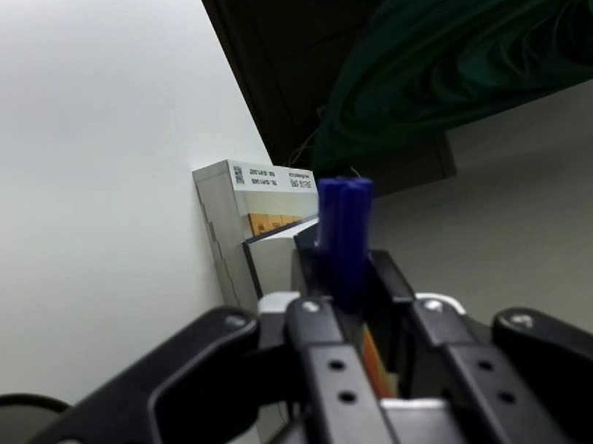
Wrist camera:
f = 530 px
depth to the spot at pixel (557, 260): 7 ft
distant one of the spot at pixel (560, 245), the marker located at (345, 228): the spot at pixel (560, 245)
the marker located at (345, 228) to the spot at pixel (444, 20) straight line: 7 ft
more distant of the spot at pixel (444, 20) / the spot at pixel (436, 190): the spot at pixel (436, 190)
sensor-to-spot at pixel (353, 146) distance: 7 ft
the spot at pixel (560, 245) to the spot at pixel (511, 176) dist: 2 ft
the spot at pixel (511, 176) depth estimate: 9 ft
